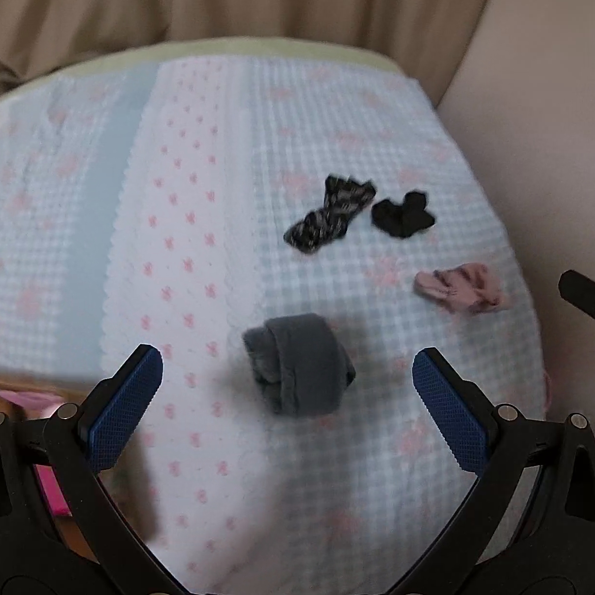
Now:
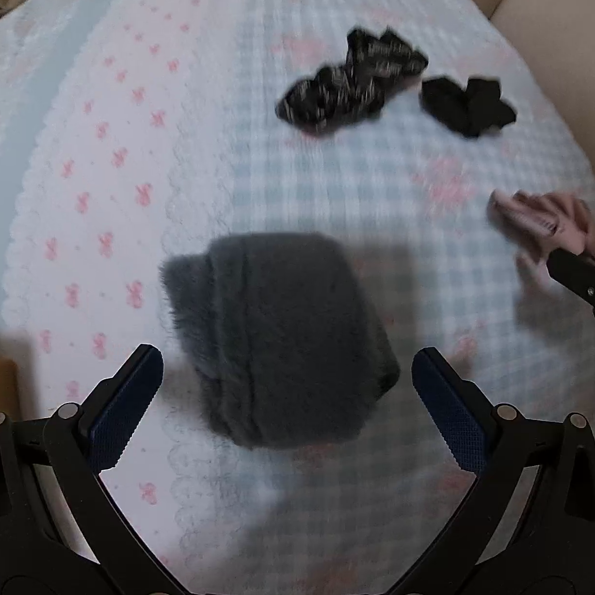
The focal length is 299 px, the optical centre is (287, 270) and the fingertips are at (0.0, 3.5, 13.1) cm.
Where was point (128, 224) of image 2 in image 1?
[203, 309]
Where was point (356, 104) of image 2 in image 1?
[330, 235]
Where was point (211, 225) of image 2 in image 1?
[255, 309]
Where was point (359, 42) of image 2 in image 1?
[332, 189]
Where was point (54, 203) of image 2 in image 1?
[142, 292]
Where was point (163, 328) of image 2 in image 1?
[231, 365]
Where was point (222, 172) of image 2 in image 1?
[257, 278]
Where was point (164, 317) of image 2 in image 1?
[232, 360]
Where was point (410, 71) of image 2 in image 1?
[364, 200]
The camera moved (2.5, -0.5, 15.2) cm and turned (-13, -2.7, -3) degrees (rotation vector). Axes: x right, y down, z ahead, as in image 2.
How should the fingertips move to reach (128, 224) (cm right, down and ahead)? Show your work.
In image 1: (203, 309)
Lens distortion: too large to triangulate
Depth by eye ≈ 17.1 cm
Right of the camera ≈ -10.2 cm
Down from the camera ≈ -2.9 cm
Offset = (right, down, depth) - fingertips = (-10.2, -2.9, 17.1) - (0.0, 3.5, 13.1) = (-10.2, -6.4, 4.0) cm
Between the fingers? no
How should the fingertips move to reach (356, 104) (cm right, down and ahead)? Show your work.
In image 1: (330, 235)
Lens distortion: too large to triangulate
Depth by eye ≈ 18.1 cm
Right of the camera ≈ 4.8 cm
Down from the camera ≈ -11.5 cm
Offset = (right, down, depth) - fingertips = (4.8, -11.5, 18.1) - (0.0, 3.5, 13.1) = (4.8, -15.0, 5.0) cm
Between the fingers? no
